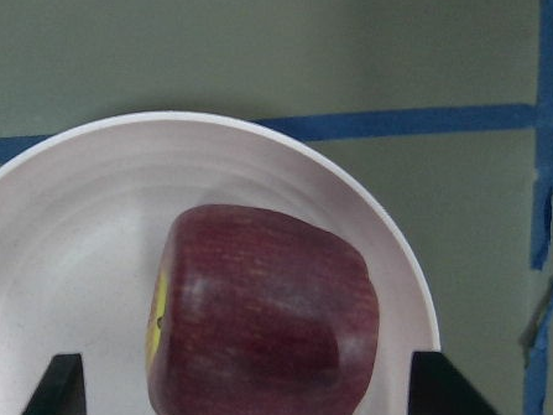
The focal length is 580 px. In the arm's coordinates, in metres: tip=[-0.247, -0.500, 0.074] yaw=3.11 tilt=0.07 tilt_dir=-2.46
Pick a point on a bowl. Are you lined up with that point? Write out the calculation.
Bowl: pixel (38, 271)
Going straight down, the gripper lands at: (245, 372)
Error right in the image ≈ -0.073 m
Error up in the image ≈ 0.014 m
Image right, in the arm's axes = (cos(yaw), sin(yaw)) = (cos(3.11), sin(3.11)) = (-1.000, 0.032)
Image up, in the arm's axes = (-sin(yaw), cos(yaw)) = (-0.032, -1.000)
Move = error right * image right + error up * image up = -0.073 * (-1.000, 0.032) + 0.014 * (-0.032, -1.000) = (0.073, -0.016) m
Target = tip + move = (-0.247, -0.500) + (0.073, -0.016) = (-0.174, -0.516) m
Length of the move = sqrt(0.073^2 + (-0.016)^2) = 0.075 m
Lined up (within 0.02 m)? 0.075 >= 0.02, so no
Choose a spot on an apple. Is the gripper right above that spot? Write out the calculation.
Apple: pixel (264, 323)
Going straight down, the gripper lands at: (245, 372)
Error right in the image ≈ 0.005 m
Error up in the image ≈ 0.014 m
Image right, in the arm's axes = (cos(yaw), sin(yaw)) = (cos(3.11), sin(3.11)) = (-1.000, 0.032)
Image up, in the arm's axes = (-sin(yaw), cos(yaw)) = (-0.032, -1.000)
Move = error right * image right + error up * image up = 0.005 * (-1.000, 0.032) + 0.014 * (-0.032, -1.000) = (-0.005, -0.014) m
Target = tip + move = (-0.247, -0.500) + (-0.005, -0.014) = (-0.252, -0.514) m
Length of the move = sqrt((-0.005)^2 + (-0.014)^2) = 0.015 m
Lined up (within 0.02 m)? 0.015 < 0.02, so yes
